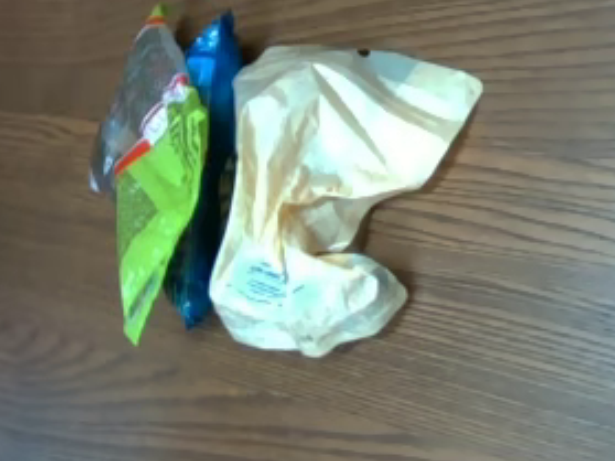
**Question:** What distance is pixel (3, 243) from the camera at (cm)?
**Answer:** 61.8 centimetres.

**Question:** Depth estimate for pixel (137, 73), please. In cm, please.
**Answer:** 46.6 centimetres.

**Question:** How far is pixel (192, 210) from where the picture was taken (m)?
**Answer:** 0.412 metres.

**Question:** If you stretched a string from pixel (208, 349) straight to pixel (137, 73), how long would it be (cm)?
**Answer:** 17.8 centimetres.

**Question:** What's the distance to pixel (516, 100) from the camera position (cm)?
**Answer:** 37.5 centimetres.

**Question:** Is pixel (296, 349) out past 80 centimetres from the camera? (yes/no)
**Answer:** No.

